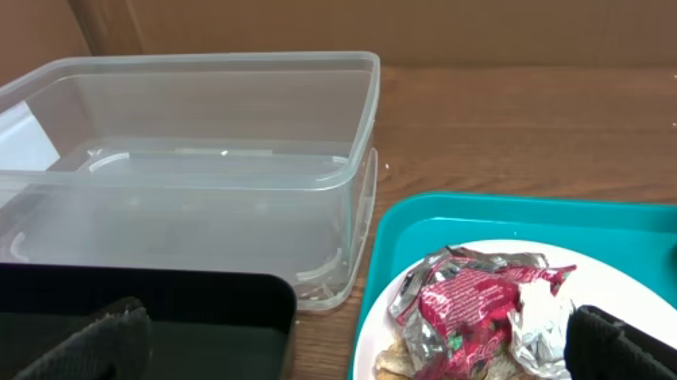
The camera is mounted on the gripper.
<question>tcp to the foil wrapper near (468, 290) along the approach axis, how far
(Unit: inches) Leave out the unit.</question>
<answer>3.5</answer>
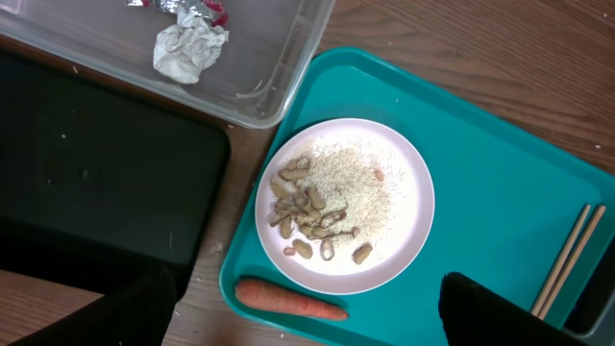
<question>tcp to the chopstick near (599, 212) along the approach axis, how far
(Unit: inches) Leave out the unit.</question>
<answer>9.5</answer>
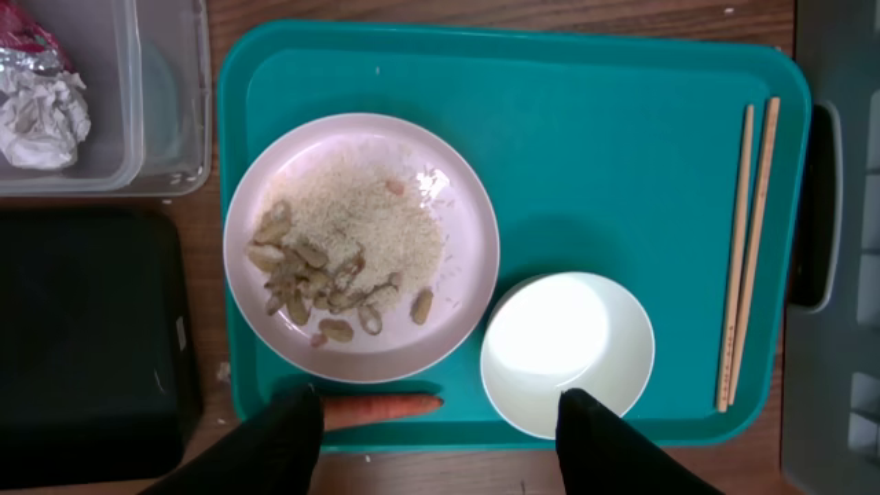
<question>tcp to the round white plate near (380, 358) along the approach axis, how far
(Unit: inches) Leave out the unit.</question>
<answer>7.4</answer>
